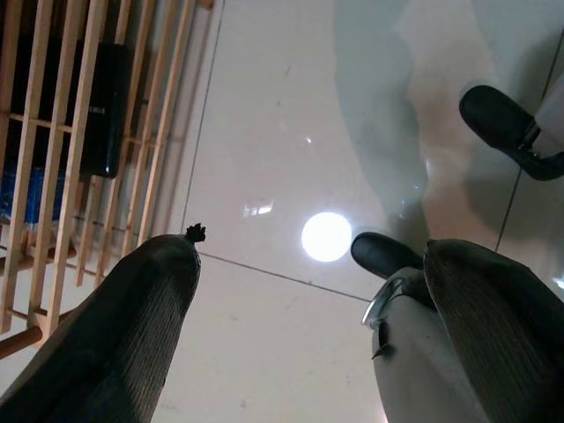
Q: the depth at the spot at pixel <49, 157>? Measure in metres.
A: Approx. 0.436 m.
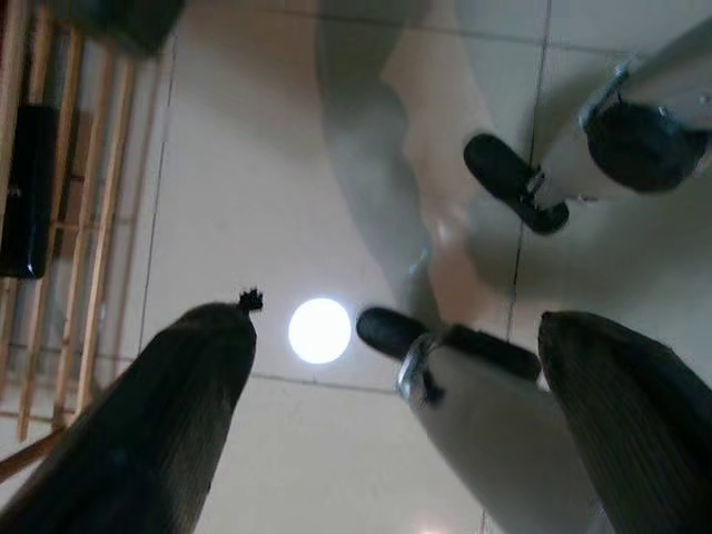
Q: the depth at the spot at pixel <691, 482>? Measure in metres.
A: Approx. 0.060 m.
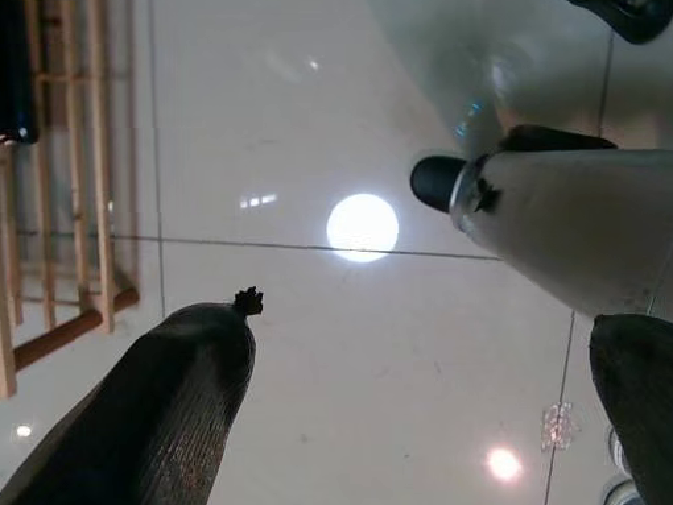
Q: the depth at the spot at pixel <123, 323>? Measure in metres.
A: Approx. 0.755 m.
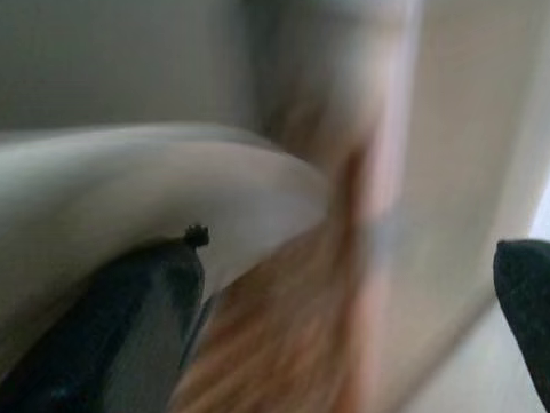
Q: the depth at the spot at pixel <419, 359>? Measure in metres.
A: Approx. 0.777 m.
